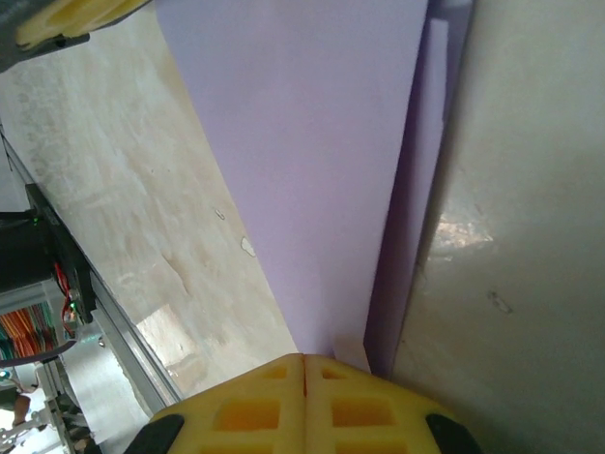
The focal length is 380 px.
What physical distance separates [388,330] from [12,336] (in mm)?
840

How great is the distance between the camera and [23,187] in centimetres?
52.0

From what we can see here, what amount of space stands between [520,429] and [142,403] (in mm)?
277

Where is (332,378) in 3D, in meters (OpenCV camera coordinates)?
(0.006, 0.032, 0.079)

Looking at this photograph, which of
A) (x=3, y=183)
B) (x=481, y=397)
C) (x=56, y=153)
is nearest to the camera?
(x=481, y=397)

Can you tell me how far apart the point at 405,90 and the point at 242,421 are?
2.62 inches

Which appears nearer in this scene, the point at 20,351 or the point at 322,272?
the point at 322,272

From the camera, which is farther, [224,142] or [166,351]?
[166,351]

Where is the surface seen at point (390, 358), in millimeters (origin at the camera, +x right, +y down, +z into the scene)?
(19, 28, 80)

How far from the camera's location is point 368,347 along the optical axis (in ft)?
0.278

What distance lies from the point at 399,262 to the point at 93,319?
34.6 centimetres

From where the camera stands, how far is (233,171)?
107 mm

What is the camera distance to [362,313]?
0.081m

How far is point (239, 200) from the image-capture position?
109mm

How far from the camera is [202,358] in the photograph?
0.166 meters

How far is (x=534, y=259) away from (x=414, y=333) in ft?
0.092

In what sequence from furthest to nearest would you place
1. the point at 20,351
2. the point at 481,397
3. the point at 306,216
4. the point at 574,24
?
the point at 20,351
the point at 306,216
the point at 481,397
the point at 574,24

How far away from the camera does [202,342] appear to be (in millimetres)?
161

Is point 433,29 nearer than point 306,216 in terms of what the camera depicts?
Yes

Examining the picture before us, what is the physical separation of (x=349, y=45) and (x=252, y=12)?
2.9 cm

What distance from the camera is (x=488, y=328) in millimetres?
62

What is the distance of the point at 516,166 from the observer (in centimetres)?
5.3

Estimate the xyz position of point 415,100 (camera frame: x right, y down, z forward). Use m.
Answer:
(0.018, -0.020, 0.061)
